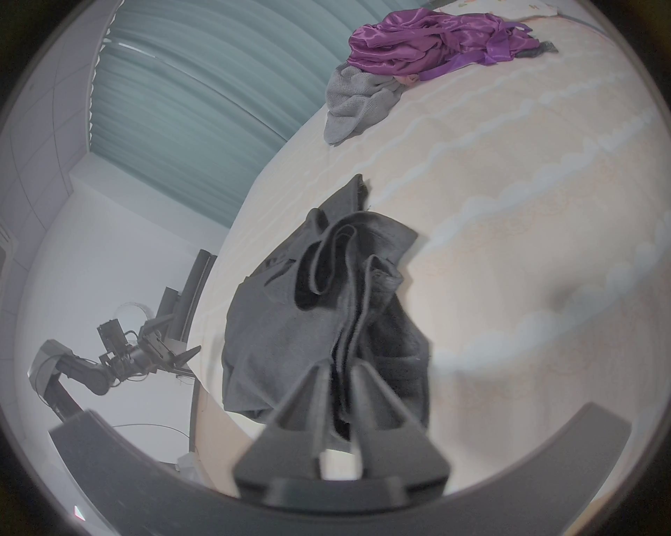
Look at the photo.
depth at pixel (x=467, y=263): 9.0 cm
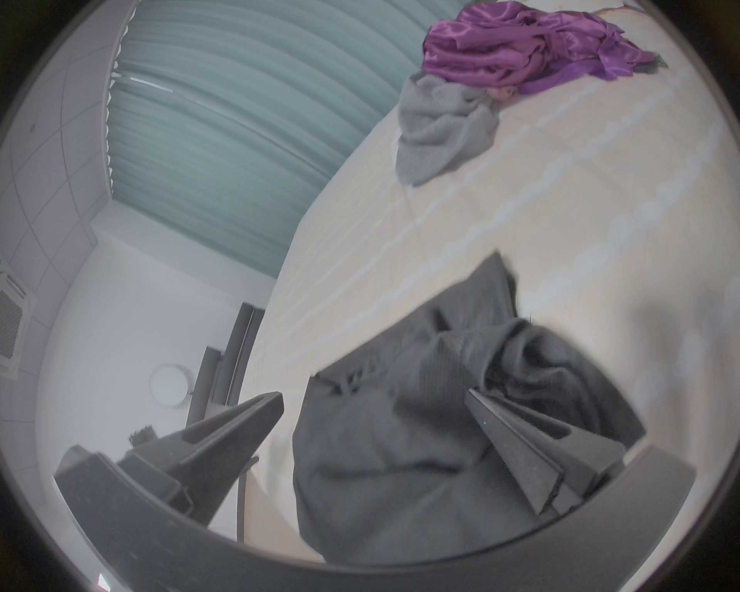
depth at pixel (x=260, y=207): 162.5 cm
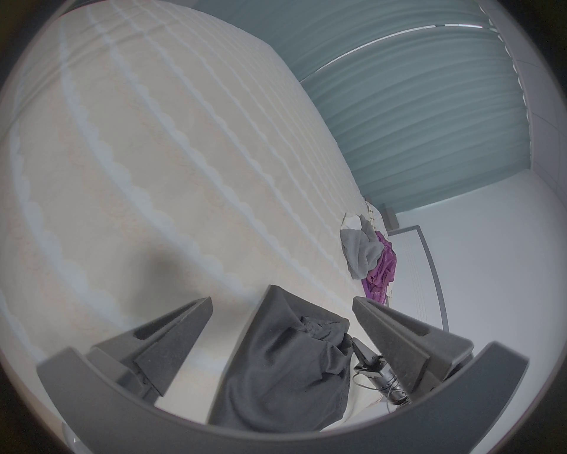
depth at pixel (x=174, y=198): 11.9 cm
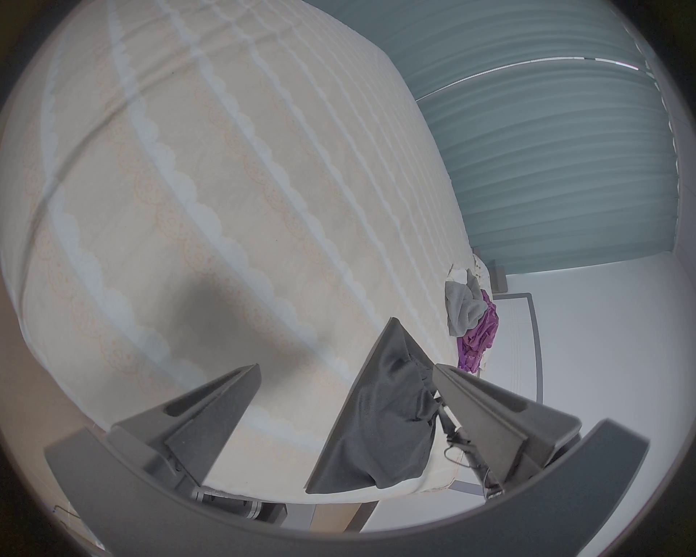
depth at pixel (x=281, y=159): 14.9 cm
